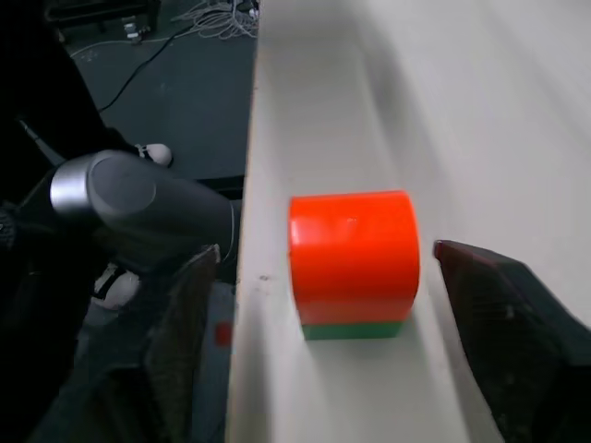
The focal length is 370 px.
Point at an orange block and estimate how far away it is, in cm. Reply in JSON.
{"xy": [354, 254], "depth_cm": 8.7}
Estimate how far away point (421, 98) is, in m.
0.18
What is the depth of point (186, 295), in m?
0.08
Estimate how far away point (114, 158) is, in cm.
32.0
